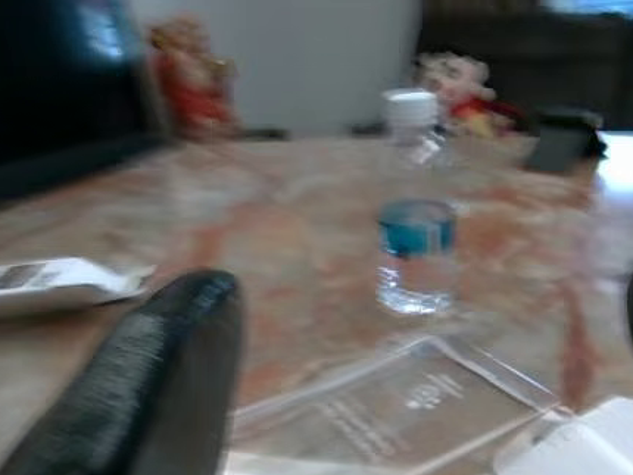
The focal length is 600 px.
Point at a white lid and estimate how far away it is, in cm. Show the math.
Pixel: (409, 106)
Edges: (384, 107), (437, 107)
Size in pixels = 437 - 384 = 53 px
True size ~ 3.0 cm
Depth = focal length * true size / size in pixels = 600 * 3.0 / 53 = 34.0 cm
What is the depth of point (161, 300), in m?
0.079
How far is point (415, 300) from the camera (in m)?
0.379
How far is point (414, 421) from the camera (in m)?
0.287
